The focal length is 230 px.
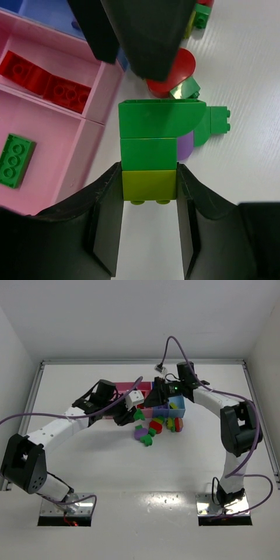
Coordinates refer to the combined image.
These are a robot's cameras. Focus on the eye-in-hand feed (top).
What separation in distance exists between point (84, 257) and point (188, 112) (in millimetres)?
84

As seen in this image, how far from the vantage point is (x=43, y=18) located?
1.034 ft

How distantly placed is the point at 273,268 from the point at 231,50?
30.4 cm

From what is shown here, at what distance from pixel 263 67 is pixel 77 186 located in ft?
0.912

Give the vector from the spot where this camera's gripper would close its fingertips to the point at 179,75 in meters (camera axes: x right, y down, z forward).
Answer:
(0.039, -0.093, 0.112)

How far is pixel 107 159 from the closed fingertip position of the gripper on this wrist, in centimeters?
15.9

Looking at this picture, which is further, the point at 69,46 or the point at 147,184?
the point at 69,46

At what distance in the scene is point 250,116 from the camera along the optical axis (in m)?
0.278

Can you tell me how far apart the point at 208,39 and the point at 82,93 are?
17.6cm

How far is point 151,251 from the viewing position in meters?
0.289

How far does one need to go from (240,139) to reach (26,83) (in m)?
0.275

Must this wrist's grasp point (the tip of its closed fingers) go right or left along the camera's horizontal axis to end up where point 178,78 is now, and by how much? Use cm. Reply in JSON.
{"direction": "right", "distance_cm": 3.8}

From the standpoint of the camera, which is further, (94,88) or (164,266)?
(164,266)

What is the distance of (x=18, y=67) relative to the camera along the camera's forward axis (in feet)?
0.980

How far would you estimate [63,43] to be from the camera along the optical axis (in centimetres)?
26.4

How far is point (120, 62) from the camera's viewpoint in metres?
0.273

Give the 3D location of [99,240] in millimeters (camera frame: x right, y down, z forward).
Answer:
(-15, 37, 85)

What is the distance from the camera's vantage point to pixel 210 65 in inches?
11.28

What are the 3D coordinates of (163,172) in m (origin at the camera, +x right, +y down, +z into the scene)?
(0.013, 0.018, 0.130)

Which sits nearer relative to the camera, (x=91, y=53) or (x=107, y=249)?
(x=107, y=249)

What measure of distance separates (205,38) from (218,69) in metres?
0.044

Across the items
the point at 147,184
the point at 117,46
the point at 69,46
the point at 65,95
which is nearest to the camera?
the point at 147,184

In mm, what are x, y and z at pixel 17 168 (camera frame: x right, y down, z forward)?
(-155, 36, 305)

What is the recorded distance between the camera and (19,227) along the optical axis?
0.044 meters

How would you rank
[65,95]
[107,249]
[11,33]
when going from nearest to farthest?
1. [107,249]
2. [65,95]
3. [11,33]

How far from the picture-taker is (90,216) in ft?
0.247

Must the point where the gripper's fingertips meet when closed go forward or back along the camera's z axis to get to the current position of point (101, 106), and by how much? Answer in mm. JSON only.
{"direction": "forward", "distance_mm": 117}
